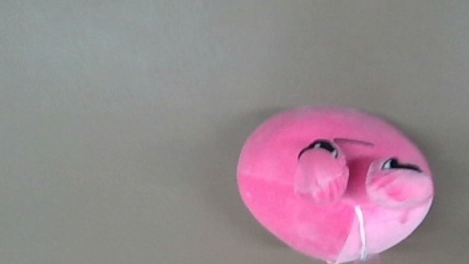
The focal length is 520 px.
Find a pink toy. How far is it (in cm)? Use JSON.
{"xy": [333, 180], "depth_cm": 39.2}
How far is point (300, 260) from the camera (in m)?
0.60
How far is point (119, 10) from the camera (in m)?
0.53
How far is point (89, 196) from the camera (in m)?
0.58
